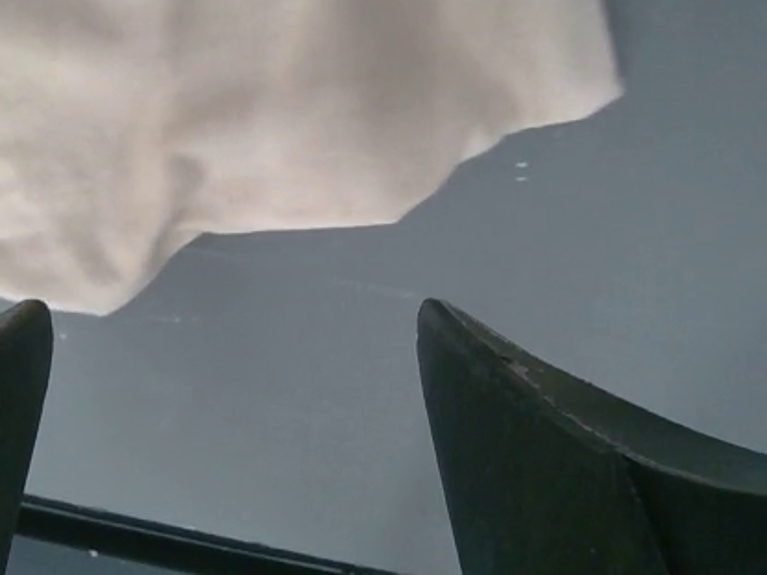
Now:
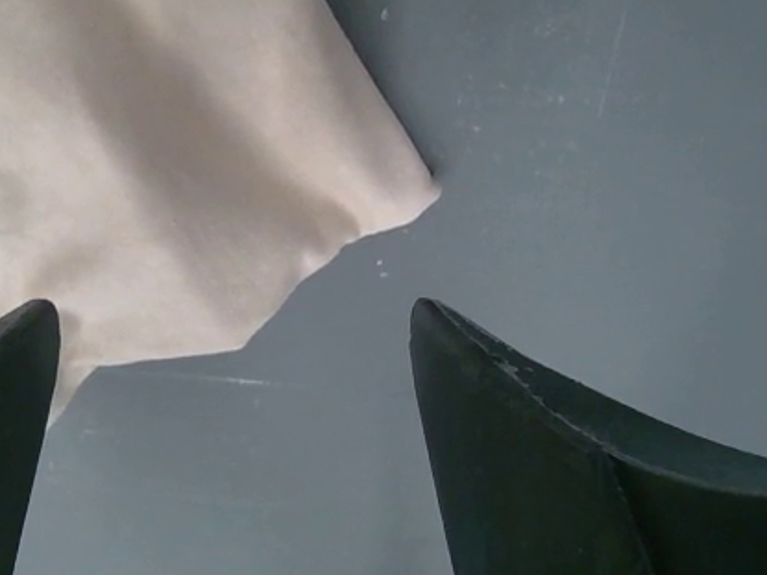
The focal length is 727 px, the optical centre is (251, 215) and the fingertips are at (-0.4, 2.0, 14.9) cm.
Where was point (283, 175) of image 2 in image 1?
[472, 43]
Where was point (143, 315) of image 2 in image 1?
[285, 174]
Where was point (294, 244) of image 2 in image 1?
[469, 119]
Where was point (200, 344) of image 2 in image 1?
[345, 214]
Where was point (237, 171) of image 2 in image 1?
[429, 27]
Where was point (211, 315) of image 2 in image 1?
[373, 179]
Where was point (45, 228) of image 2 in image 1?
[208, 56]
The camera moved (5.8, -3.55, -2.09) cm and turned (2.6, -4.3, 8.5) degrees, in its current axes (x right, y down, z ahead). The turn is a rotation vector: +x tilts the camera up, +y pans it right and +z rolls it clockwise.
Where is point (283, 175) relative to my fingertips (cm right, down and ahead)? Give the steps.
Same point in image 1: (472, 43)
Lens distortion: small
Corrected for the turn = (472, 43) rotated by (-2.6, 4.3, -8.5) degrees = (504, 38)
Shift in x = 504 - 283 = 221 px
Pixels from centre = 504 - 251 = 253 px
Depth = (focal length * move right - pixels from centre * move ahead) / shift = (727 * 5.8 - 253 * (-2.09)) / 221 = (4216.6 - (-528.77)) / 221 = 4745.37 / 221 = 21.5 cm
Right of the camera = (x - centre x) * depth / focal length = (283 - 251) * 21.5 / 727 = 0.9 cm
Down from the camera = (y - centre y) * depth / focal length = (175 - 215) * 21.5 / 727 = -1.2 cm
Offset = (right, down, depth) - fingertips = (0.9, -1.2, 21.5) - (-0.4, 2.0, 14.9) = (1.3, -3.2, 6.6) cm
Between the fingers? no
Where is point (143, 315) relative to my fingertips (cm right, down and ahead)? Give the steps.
Same point in image 1: (285, 174)
Lens distortion: small
Corrected for the turn = (285, 174) rotated by (-2.6, 4.3, -8.5) degrees = (336, 198)
Shift in x = 336 - 143 = 193 px
Pixels from centre = 336 - 251 = 85 px
Depth = (focal length * move right - pixels from centre * move ahead) / shift = (727 * 5.8 - 85 * (-2.09)) / 193 = (4216.6 - (-177.65)) / 193 = 4394.25 / 193 = 22.8 cm
Right of the camera = (x - centre x) * depth / focal length = (143 - 251) * 22.8 / 727 = -3.4 cm
Down from the camera = (y - centre y) * depth / focal length = (315 - 215) * 22.8 / 727 = 3.1 cm
Offset = (right, down, depth) - fingertips = (-3.4, 3.1, 22.8) - (-0.4, 2.0, 14.9) = (-3.0, 1.1, 7.9) cm
Between the fingers? no
